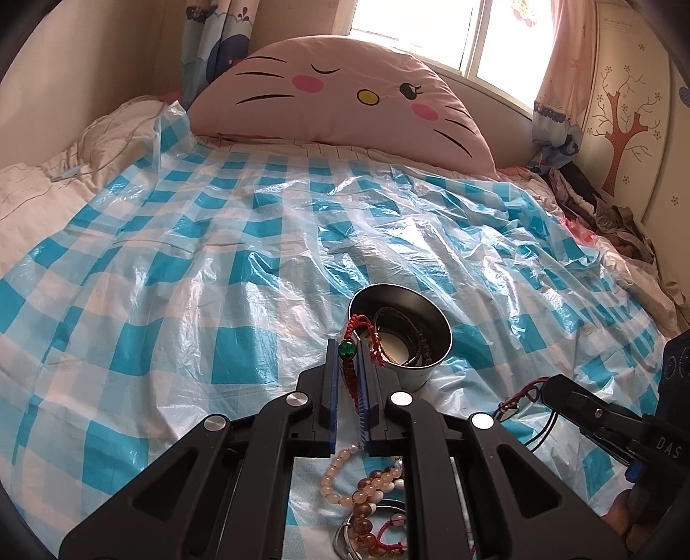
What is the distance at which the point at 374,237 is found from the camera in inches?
15.19

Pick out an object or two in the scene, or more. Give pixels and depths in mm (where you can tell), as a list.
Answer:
- red braided bracelet (358, 322)
- pink cat-face pillow (345, 95): 683 mm
- round metal tin (435, 345): 238 mm
- blue-and-white checked plastic sheet (216, 259): 282 mm

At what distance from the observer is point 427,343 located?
0.250 m

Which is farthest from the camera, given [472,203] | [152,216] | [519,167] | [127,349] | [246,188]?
[519,167]

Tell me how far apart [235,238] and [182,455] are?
29.8 centimetres

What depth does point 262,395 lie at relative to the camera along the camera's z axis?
0.592 feet

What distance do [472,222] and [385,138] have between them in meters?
0.402

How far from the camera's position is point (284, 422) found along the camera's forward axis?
6.7 centimetres

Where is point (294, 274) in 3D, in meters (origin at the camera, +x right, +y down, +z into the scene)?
(-0.054, -0.007, 0.294)

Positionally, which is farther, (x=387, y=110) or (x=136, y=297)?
(x=387, y=110)

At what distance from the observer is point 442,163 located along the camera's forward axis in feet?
2.592

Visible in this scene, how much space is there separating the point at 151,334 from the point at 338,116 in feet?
2.586

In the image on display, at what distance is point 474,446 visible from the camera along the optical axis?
0.187 feet

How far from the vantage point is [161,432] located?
0.127 m

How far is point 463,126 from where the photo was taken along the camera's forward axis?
76.1cm

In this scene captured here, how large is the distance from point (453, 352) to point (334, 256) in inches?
7.38

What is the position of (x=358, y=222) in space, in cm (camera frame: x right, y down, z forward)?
(2.5, -9.3, 42.0)

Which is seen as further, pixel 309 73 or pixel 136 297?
pixel 309 73
